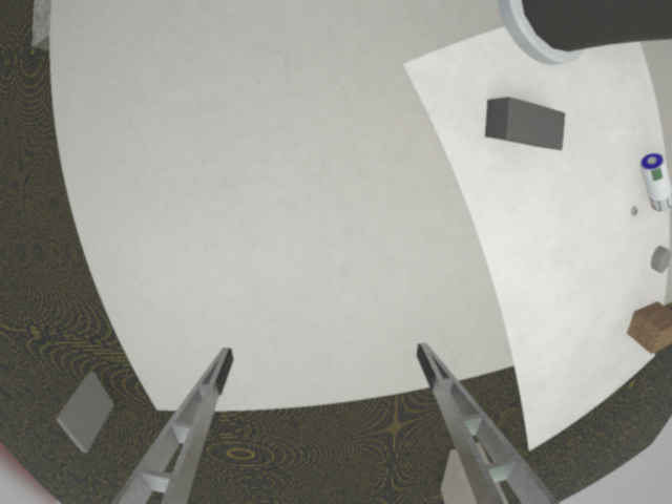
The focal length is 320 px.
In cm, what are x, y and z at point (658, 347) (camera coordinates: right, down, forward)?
(43.7, 12.9, 26.5)

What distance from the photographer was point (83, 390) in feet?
4.078

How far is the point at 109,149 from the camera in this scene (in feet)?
0.680

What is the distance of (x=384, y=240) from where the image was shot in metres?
0.250

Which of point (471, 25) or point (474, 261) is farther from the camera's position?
point (474, 261)

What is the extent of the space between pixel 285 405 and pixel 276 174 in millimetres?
231

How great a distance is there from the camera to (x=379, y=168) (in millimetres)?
230

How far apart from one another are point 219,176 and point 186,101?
0.064 m

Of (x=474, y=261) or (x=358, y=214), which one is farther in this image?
(x=474, y=261)

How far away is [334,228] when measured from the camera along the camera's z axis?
9.62 inches

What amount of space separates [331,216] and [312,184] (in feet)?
0.093

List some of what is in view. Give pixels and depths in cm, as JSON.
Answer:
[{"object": "block", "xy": [524, 123], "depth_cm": 19.0}, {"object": "battery", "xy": [656, 181], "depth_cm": 21.7}, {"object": "cap", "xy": [660, 259], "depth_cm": 26.6}]

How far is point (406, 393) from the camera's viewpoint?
1.514 meters

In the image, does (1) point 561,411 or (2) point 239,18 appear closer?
(2) point 239,18

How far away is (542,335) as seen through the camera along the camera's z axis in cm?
30.1

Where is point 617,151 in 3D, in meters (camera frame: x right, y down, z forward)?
(0.291, -0.103, 0.231)

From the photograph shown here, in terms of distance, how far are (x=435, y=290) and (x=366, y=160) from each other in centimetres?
12.6

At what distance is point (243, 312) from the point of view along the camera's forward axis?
265 millimetres
